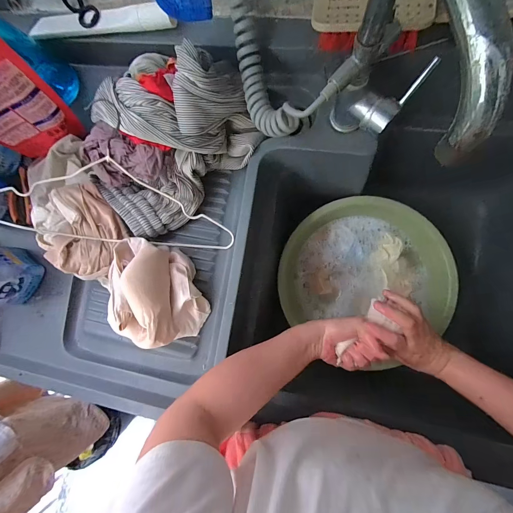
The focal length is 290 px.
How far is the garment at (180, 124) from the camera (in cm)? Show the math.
Edges: (98, 185), (242, 86)
True span: about 26.8 cm
Span in pixels = sqrt((242 - 98)^2 + (185 - 86)^2) = 175 px
Depth = focal length * true span / span in pixels = 290 * 26.8 / 175 = 44.4 cm
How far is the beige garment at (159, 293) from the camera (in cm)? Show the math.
Edges: (144, 239), (144, 349)
True span: about 17.2 cm
Span in pixels = 349 - 239 = 110 px
Depth = focal length * true span / span in pixels = 290 * 17.2 / 110 = 45.3 cm
